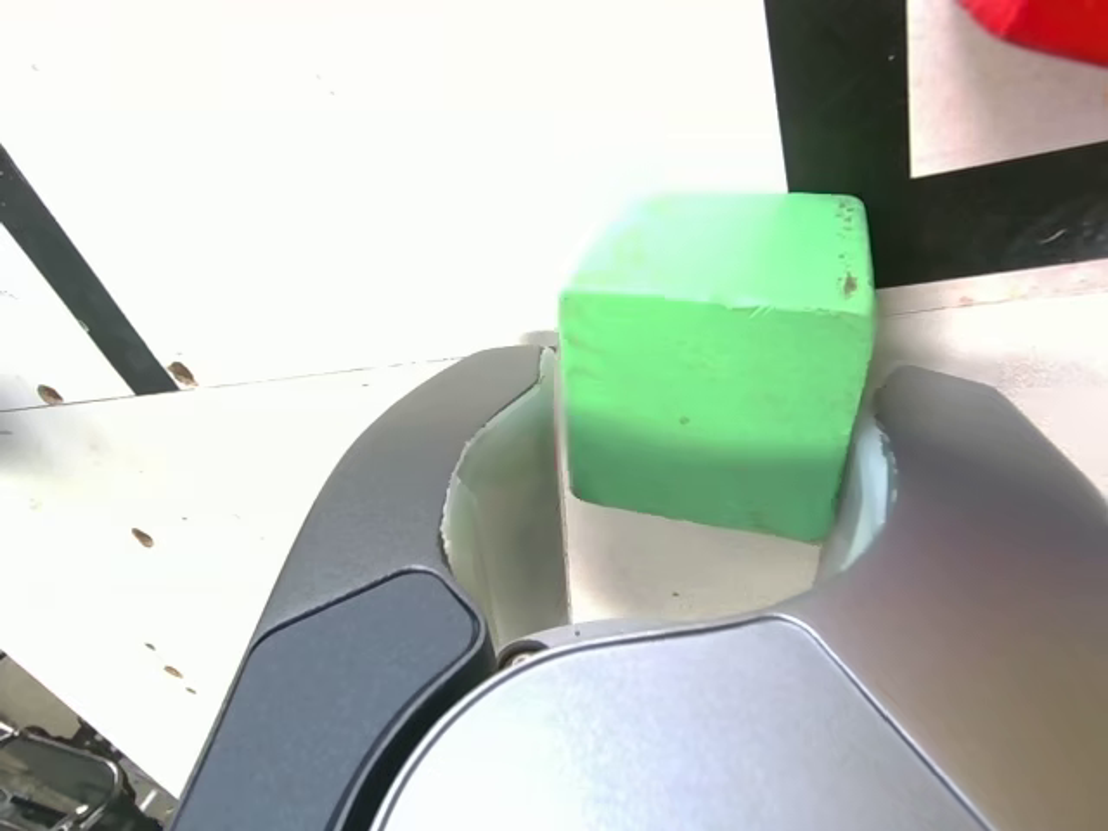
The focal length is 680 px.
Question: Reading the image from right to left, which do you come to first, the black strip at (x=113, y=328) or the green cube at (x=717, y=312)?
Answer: The green cube

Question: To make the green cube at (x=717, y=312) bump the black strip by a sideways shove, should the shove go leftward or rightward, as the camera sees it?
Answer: Leftward

